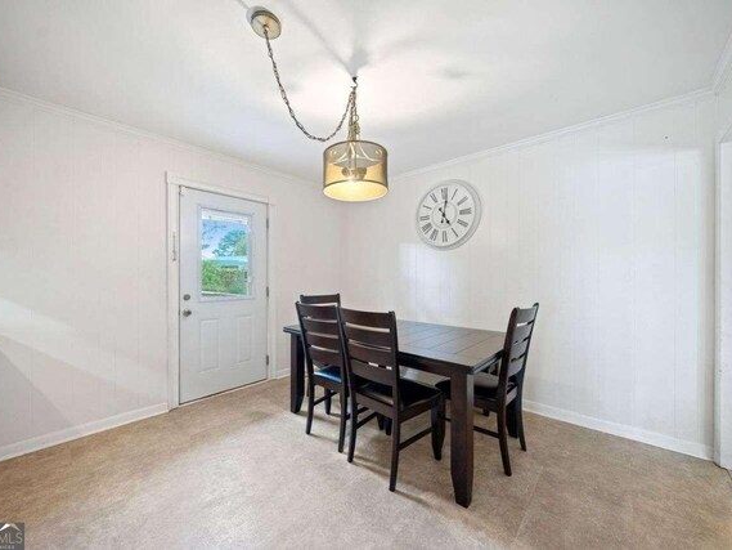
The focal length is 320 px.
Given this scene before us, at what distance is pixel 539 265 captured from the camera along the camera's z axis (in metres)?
2.81

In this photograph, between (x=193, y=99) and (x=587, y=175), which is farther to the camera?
(x=587, y=175)

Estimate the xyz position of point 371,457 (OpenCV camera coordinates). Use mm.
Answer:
(28, 1165, 2062)

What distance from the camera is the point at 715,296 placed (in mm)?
2101

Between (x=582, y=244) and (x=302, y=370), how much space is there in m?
2.46

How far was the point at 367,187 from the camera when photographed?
2027 millimetres

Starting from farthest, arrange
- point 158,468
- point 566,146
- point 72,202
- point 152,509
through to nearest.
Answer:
point 566,146
point 72,202
point 158,468
point 152,509

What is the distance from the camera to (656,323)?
7.61 feet

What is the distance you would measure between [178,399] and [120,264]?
1.25 metres

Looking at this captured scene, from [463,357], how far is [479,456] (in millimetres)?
836

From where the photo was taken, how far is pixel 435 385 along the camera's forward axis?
2.11 metres

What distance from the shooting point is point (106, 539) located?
1394mm

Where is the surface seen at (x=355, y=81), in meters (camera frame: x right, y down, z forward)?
(-0.07, -1.17, 1.95)

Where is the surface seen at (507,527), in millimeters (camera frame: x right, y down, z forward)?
(657, 1178, 1536)

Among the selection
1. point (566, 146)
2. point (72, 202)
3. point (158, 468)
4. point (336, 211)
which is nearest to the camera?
point (158, 468)

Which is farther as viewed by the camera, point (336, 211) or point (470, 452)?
point (336, 211)

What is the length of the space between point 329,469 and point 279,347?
1.86m

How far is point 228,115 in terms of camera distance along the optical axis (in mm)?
2345

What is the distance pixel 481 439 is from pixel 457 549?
1027 mm

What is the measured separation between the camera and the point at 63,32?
1.53 metres

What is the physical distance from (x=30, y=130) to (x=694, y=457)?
4.83 meters

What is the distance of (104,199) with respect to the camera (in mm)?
2386

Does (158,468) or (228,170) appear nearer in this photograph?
(158,468)
